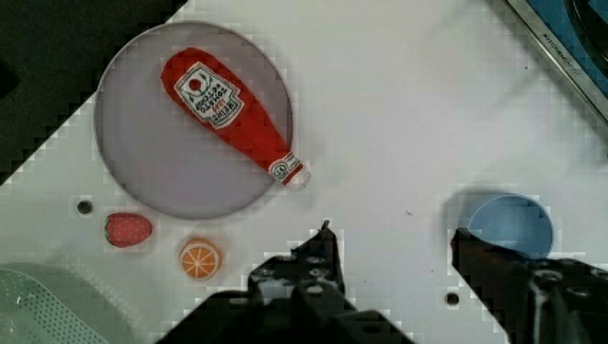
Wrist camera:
1. Next, the distance between the surface at (x=278, y=224) and the surface at (x=511, y=304). (in meters)
0.429
2. Given the surface at (x=511, y=304) and the surface at (x=508, y=45), return the one farther from the camera.
surface at (x=508, y=45)
3. Would the surface at (x=19, y=221) be more than 0.3 m from the camera in this shot? True or false?
true
4. In the actual world, the surface at (x=508, y=45) is how far from the surface at (x=346, y=212) (meters)?
0.292
5. Camera-to-surface at (x=197, y=247) range (meters)?
0.531
6. Give me the range from the camera to the surface at (x=26, y=165). (in meters)
0.543
7. How far is the surface at (x=197, y=247) from the surface at (x=19, y=221) (meters)?
0.224
8. What is the depth value of the surface at (x=346, y=212) (meters)?
0.552
